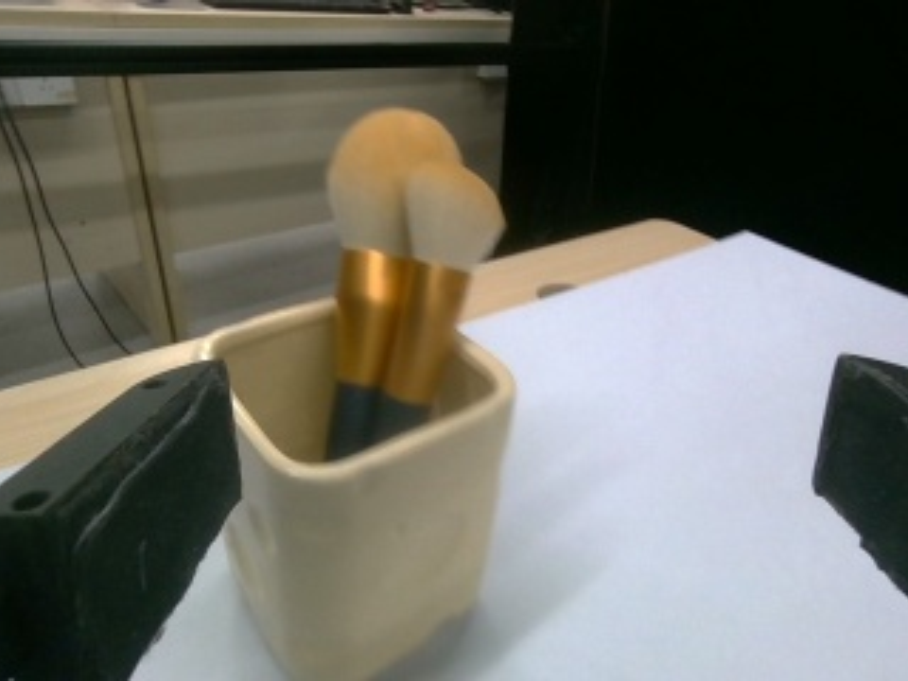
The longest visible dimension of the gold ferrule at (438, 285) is 2 inches.
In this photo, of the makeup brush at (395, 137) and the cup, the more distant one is the makeup brush.
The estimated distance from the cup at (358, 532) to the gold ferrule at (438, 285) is 3 inches.
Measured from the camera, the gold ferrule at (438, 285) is 8 inches away.
